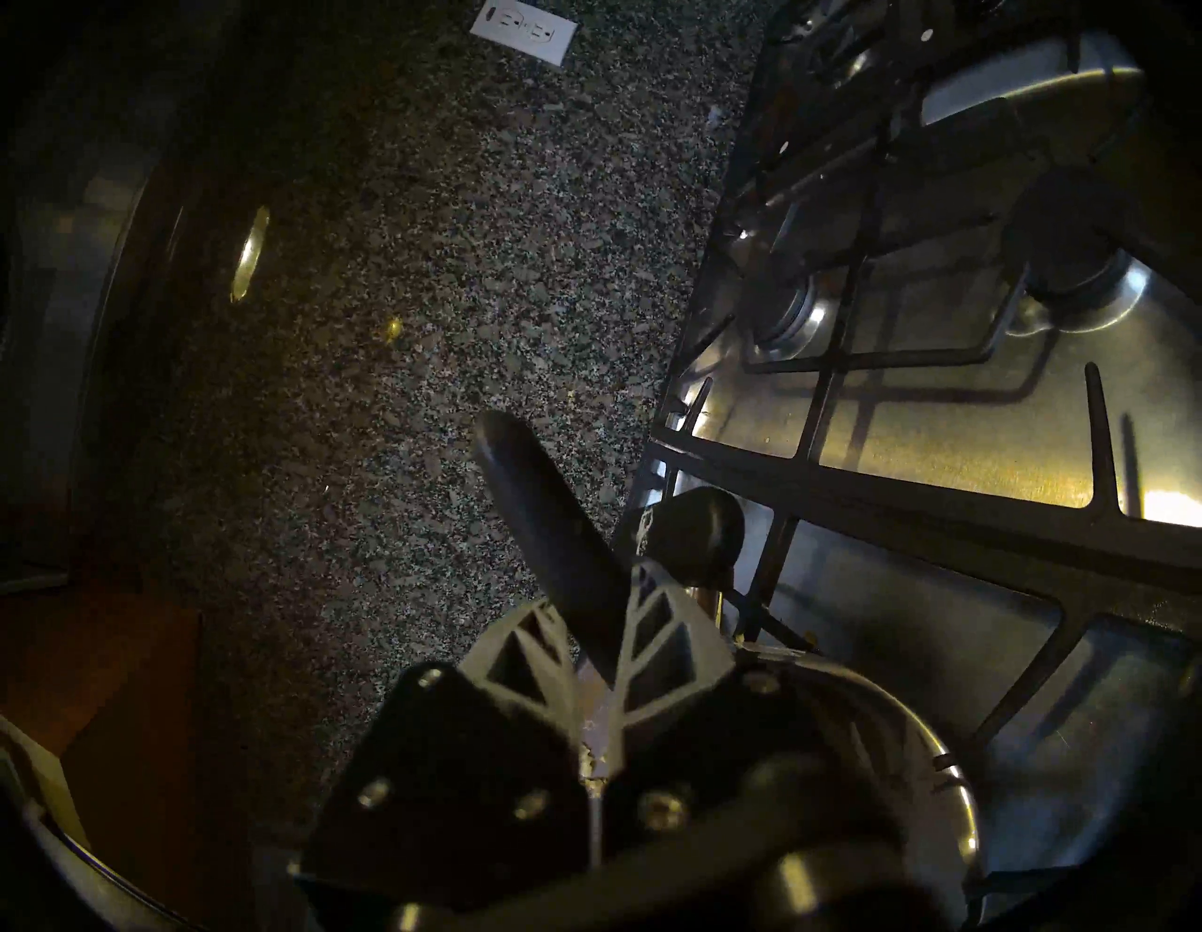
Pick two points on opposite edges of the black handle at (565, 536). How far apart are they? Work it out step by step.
True size ≈ 1.9 cm
Endpoints: (527, 562), (590, 521)
Apparent size = √((590 - 527)² + (562 - 521)²) = 75 px
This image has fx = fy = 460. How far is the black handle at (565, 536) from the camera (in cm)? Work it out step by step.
Distance = focal length · true size / apparent size = 460 · 1.9 / 75 = 11.7 cm
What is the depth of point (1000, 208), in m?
0.182
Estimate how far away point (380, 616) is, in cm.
50.5
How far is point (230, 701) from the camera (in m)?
0.467
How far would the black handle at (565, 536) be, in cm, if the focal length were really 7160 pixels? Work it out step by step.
Distance = focal length · true size / apparent size = 7160 · 1.9 / 75 = 181.4 cm
